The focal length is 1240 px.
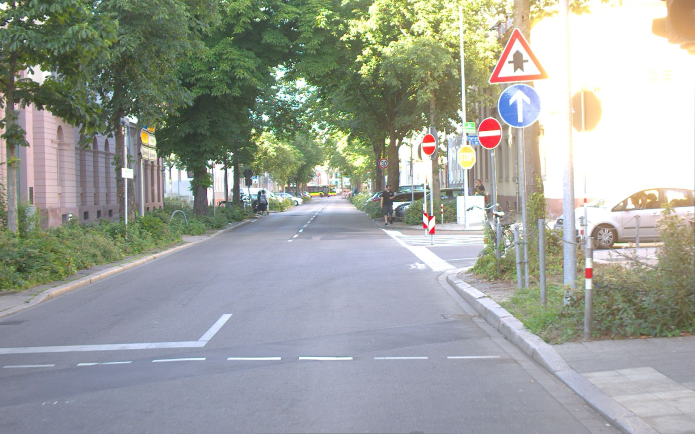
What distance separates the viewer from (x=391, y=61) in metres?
55.0

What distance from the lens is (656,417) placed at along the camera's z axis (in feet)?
27.2

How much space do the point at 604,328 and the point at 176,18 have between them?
23.4 m

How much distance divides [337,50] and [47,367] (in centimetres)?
4045

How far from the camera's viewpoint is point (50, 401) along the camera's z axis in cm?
945

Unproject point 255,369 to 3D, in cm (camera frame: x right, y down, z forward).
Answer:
(-79, 138, 1095)

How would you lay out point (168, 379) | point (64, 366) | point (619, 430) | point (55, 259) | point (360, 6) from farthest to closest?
point (360, 6)
point (55, 259)
point (64, 366)
point (168, 379)
point (619, 430)

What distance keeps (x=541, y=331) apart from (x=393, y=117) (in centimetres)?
5179

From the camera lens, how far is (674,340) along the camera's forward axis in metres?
11.6

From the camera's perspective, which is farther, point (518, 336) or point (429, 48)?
point (429, 48)

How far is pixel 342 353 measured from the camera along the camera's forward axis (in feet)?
40.0

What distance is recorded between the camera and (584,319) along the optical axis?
12955 mm

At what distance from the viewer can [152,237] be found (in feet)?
108

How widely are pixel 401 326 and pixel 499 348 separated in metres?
2.39

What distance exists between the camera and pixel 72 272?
76.5 feet

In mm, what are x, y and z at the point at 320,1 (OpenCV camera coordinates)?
(-989, -8463, 50037)

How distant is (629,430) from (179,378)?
408cm

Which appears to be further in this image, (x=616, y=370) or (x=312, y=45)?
(x=312, y=45)

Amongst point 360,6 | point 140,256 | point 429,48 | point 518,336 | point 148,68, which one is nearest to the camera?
point 518,336

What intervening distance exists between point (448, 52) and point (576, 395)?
39.5 m

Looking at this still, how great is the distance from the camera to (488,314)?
626 inches

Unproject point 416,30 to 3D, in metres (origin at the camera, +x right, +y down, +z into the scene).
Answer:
(2.97, -7.51, 51.54)

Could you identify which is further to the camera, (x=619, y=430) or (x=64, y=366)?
(x=64, y=366)
